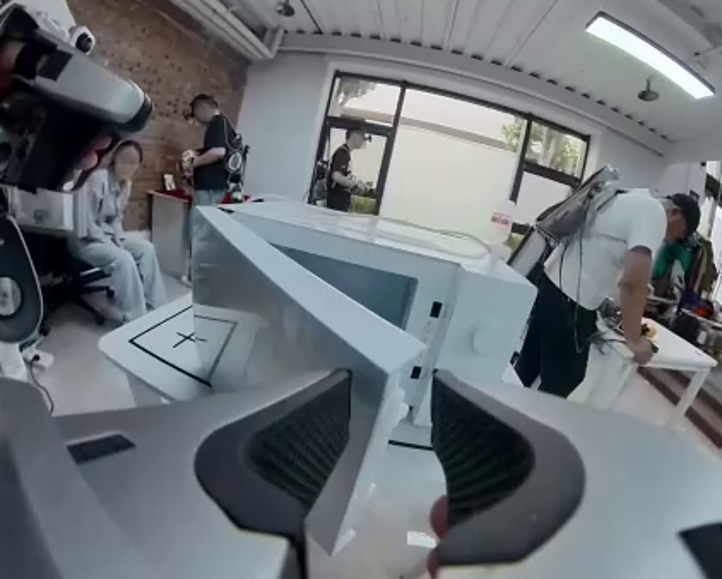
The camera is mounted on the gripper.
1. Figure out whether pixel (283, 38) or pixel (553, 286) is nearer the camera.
Pixel (553, 286)
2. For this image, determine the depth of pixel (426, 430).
0.38 m
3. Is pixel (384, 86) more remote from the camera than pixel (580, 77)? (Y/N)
Y
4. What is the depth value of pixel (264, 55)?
2.26 m
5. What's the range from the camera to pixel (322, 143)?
3.01 m
